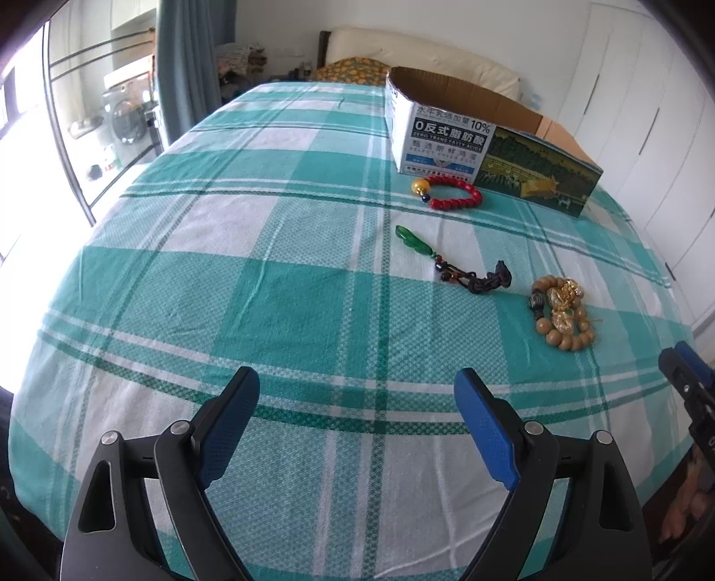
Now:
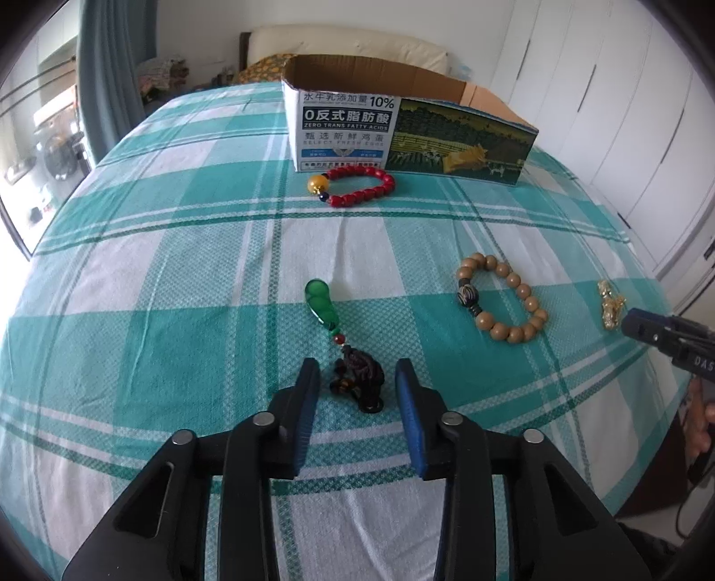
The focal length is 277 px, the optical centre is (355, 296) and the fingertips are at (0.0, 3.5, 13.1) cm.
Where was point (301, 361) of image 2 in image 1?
[409, 323]
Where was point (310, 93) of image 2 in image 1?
[423, 107]
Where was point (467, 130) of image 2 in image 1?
[544, 162]
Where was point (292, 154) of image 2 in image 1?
[394, 156]
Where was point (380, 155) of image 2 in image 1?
[471, 172]
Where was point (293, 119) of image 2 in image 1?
[404, 126]
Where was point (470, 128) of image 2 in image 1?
[547, 161]
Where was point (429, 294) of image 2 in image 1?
[507, 293]
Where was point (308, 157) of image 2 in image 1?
[410, 162]
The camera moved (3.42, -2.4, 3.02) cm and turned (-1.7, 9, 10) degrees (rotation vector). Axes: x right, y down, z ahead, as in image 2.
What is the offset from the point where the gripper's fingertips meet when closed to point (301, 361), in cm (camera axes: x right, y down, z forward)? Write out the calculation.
Same point in image 1: (409, 323)
Lens distortion: small
Corrected for the turn = (409, 323) rotated by (1.7, -9, -10) degrees = (368, 308)
Disparity in x = 368 - 301 = 67 px
Pixels from centre = 368 - 355 = 13 px
Depth = (focal length * move right - pixels from centre * move ahead) / disparity = (277 * 3.42 - 13 * 3.02) / 67 = (947.34 - 39.26) / 67 = 908.08 / 67 = 13.6 cm
Right of the camera = (x - centre x) * depth / focal length = (301 - 355) * 13.6 / 277 = -2.7 cm
Down from the camera = (y - centre y) * depth / focal length = (361 - 296) * 13.6 / 277 = 3.2 cm
From the fingertips = (right, down, depth) - fingertips = (-2.7, 3.2, 13.6) - (0.0, 3.5, 13.1) = (-2.7, -0.3, 0.5) cm
Between the fingers? maybe
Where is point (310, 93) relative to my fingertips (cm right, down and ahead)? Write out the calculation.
Same point in image 1: (423, 107)
Lens distortion: too large to triangulate
Estimated depth ~ 17.3 cm
Right of the camera ~ -3.5 cm
Down from the camera ~ -16.0 cm
From the fingertips = (right, down, depth) - fingertips = (-3.5, -16.0, 17.3) - (0.0, 3.5, 13.1) = (-3.5, -19.5, 4.2) cm
Between the fingers? no
